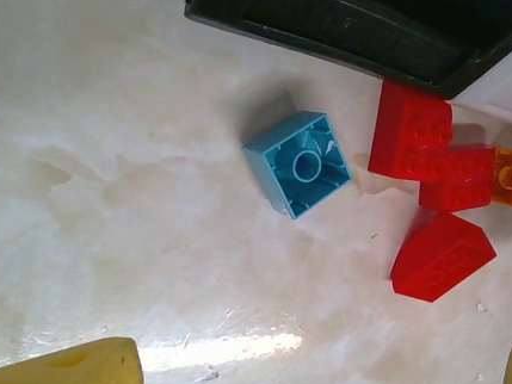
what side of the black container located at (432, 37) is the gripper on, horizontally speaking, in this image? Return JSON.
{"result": "left"}

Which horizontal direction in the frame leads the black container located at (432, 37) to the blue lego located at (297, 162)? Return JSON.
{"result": "left"}

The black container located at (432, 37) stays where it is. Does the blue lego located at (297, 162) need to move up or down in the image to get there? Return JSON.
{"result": "up"}

